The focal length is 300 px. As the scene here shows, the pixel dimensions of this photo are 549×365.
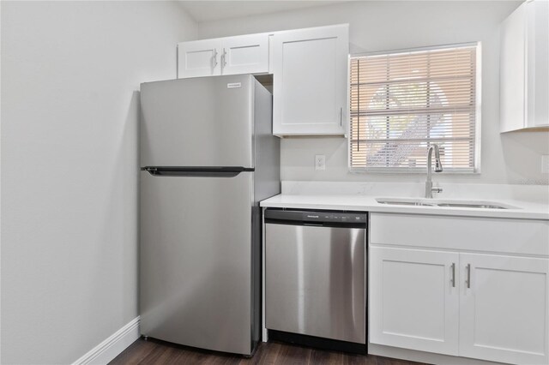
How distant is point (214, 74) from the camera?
2.34m

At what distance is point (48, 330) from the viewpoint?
1.39 m

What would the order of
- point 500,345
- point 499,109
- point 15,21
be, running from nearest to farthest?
point 15,21 < point 500,345 < point 499,109

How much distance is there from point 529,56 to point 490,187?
2.82 feet

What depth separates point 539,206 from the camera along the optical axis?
173 centimetres

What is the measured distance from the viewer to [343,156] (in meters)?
2.38

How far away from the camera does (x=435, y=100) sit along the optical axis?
222cm

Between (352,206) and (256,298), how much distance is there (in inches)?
32.5

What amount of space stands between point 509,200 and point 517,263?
26.0 inches

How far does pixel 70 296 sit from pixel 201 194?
83 centimetres

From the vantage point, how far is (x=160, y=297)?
1899mm

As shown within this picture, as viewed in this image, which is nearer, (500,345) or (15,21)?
(15,21)

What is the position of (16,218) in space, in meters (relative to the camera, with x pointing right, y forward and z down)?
(-1.09, 1.25, 0.15)

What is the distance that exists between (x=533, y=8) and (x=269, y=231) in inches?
80.8

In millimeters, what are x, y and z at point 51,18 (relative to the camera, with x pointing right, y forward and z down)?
(-1046, 1388, -769)

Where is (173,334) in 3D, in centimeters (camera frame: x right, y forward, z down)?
(-64, 188, 96)

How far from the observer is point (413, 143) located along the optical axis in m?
2.26

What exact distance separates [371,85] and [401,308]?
1626 mm

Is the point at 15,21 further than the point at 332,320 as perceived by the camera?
No

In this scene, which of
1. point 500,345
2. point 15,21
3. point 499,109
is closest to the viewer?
point 15,21

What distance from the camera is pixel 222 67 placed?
91.0 inches

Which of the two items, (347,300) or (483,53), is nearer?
(347,300)

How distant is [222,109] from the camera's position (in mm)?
1775
